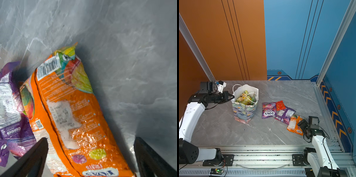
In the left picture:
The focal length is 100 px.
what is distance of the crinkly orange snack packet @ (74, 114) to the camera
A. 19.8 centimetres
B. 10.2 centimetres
B
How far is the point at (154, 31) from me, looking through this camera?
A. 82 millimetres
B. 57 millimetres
A
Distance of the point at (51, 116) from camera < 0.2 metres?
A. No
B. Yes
B
